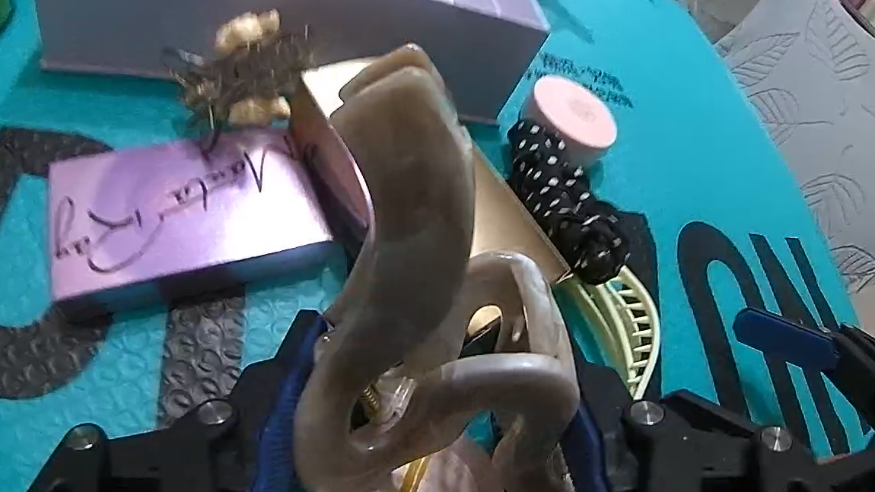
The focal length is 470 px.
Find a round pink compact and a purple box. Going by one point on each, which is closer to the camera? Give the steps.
Round pink compact: pixel (556, 103), depth ≈ 22.0 cm
Purple box: pixel (154, 223), depth ≈ 12.1 cm
Depths: 12.1 < 22.0
Answer: purple box
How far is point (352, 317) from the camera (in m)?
0.08
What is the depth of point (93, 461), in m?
0.06
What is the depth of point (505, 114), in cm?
23.4
